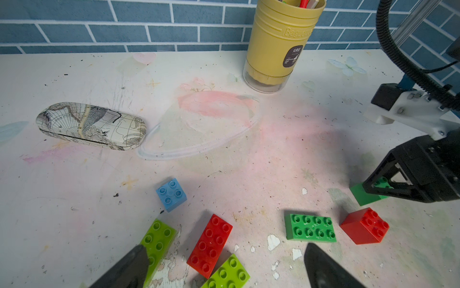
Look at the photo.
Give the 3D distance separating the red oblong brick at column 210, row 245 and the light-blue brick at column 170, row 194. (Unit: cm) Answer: Around 8.4 centimeters.
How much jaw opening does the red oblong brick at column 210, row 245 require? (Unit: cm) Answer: Around 3.2 centimeters.
